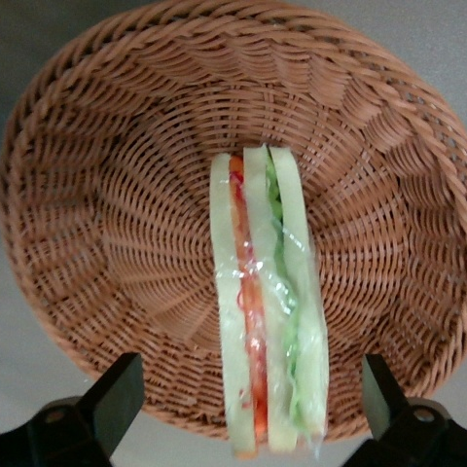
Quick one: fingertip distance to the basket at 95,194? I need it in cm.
17.3cm
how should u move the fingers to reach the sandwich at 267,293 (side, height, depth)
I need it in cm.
right: 0.4cm, up: 2.3cm, forward: 2.2cm
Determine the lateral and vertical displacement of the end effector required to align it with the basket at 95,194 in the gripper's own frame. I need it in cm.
left: 11.7cm, up: 6.6cm
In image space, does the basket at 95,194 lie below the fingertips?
no
